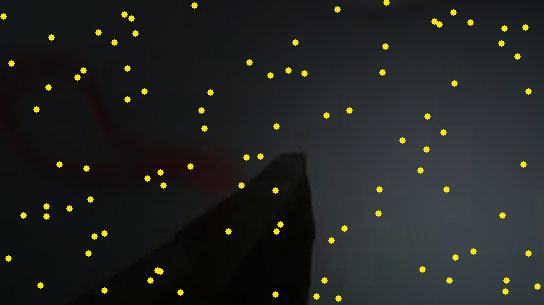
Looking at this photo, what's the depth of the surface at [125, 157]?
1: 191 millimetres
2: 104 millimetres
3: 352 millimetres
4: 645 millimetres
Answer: 1
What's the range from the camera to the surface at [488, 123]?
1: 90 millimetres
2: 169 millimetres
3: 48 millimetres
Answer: 2
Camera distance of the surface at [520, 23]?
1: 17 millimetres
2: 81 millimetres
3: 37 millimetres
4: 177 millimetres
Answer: 4
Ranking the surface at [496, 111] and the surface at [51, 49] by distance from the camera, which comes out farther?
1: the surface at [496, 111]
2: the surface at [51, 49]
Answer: 2
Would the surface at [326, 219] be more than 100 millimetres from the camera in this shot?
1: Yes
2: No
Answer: 1
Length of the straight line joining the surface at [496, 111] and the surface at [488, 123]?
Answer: 4 millimetres
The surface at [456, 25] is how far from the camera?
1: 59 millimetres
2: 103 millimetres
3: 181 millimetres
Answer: 3
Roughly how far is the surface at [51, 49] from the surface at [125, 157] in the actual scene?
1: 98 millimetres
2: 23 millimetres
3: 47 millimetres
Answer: 3
